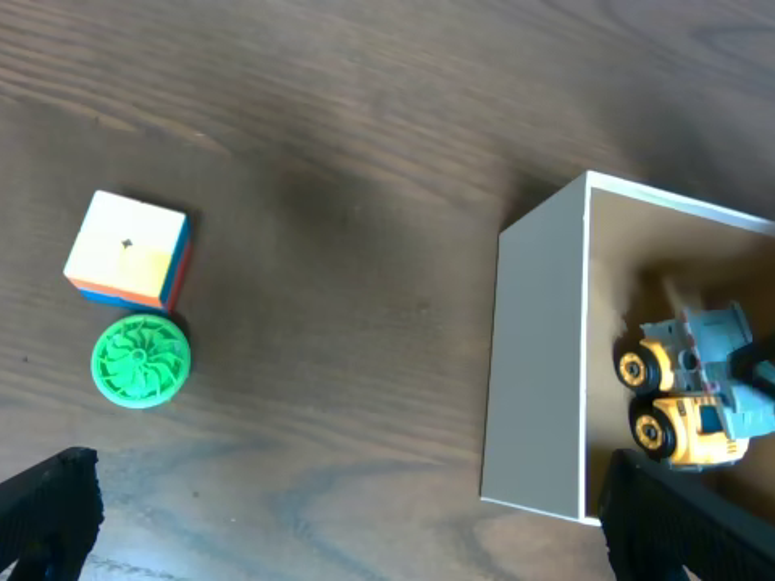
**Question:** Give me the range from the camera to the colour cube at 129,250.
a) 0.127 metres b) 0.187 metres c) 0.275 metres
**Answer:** c)

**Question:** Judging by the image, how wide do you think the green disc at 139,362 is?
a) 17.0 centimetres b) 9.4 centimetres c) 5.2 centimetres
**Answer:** c)

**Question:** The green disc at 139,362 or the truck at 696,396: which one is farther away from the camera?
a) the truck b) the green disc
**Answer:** a)

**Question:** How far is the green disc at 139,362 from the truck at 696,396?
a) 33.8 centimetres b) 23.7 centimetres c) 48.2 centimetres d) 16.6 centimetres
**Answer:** a)

